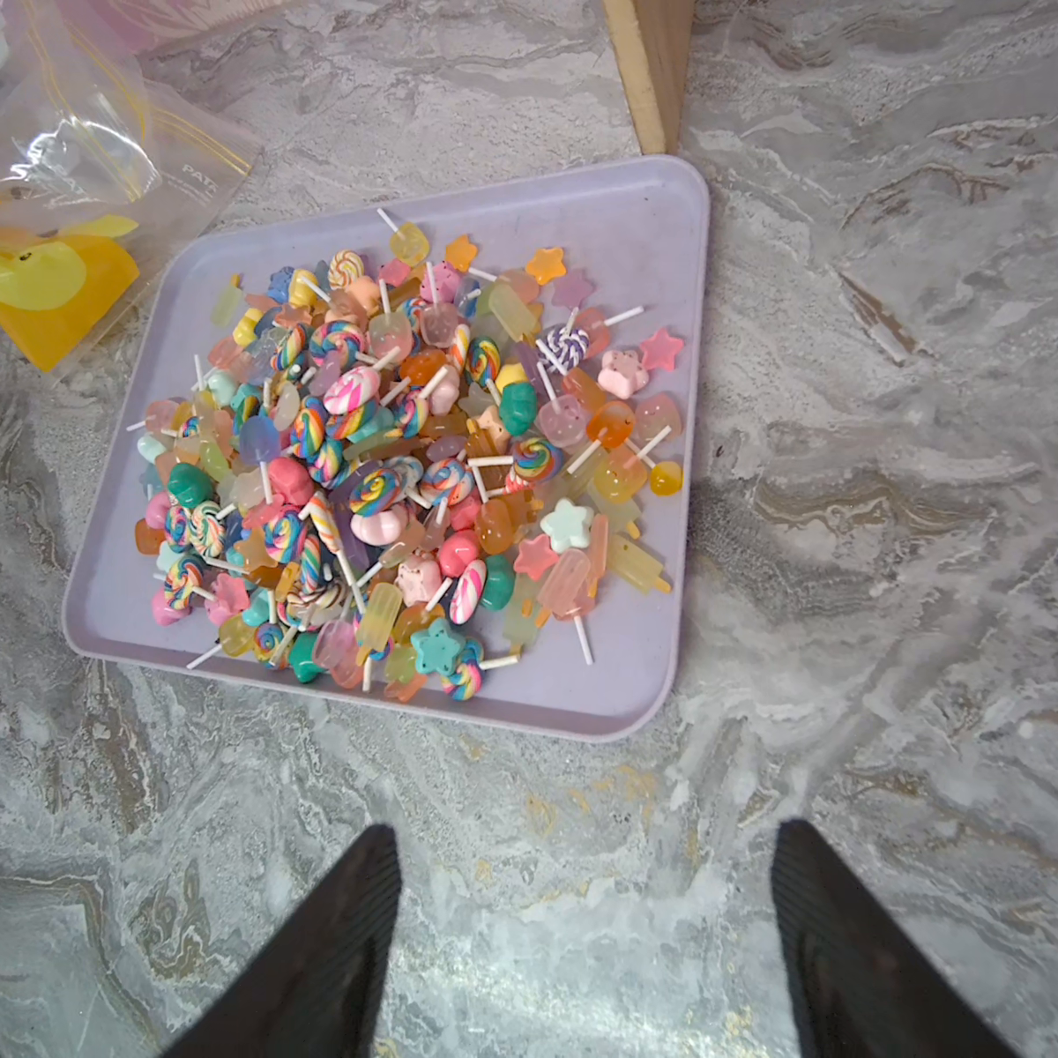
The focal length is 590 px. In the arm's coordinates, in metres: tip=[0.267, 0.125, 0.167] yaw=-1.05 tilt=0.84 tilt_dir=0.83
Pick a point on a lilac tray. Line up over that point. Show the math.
Lilac tray: at (626, 214)
Going straight down, the gripper lands at: (706, 786)
Gap right in the image: about -0.025 m
Gap up in the image: about 0.262 m
Image right, in the arm's axes = (cos(yaw), sin(yaw)) = (cos(-1.05), sin(-1.05)) = (0.498, -0.867)
Image up, in the arm's axes = (-sin(yaw), cos(yaw)) = (0.867, 0.498)
Move = gap right * image right + gap up * image up = -0.025 * (0.498, -0.867) + 0.262 * (0.867, 0.498) = (0.215, 0.152) m
Goal = tip + move = (0.267, 0.125) + (0.215, 0.152) = (0.482, 0.277) m
Length of the move = sqrt(0.215^2 + 0.152^2) = 0.263 m
Lined up before moving (within 0.02 m)? 0.263 >= 0.02, so no
